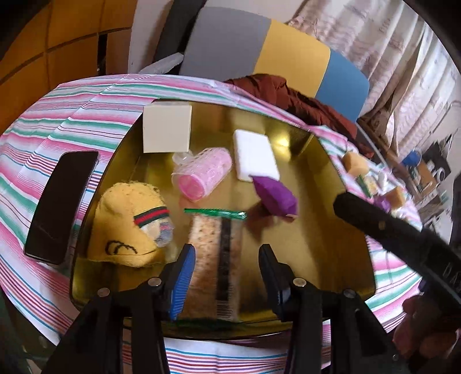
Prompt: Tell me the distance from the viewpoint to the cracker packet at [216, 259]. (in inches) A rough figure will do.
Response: About 5 inches from the camera.

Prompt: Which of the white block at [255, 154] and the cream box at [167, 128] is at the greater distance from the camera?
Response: The white block, it's more distant.

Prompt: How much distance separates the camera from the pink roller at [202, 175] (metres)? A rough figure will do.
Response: Around 0.17 metres.

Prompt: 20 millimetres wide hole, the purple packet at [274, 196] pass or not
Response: No

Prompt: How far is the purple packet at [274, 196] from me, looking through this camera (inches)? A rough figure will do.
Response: 7 inches or so.

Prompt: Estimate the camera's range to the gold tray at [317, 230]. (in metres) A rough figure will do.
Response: Roughly 0.21 metres from the viewpoint.

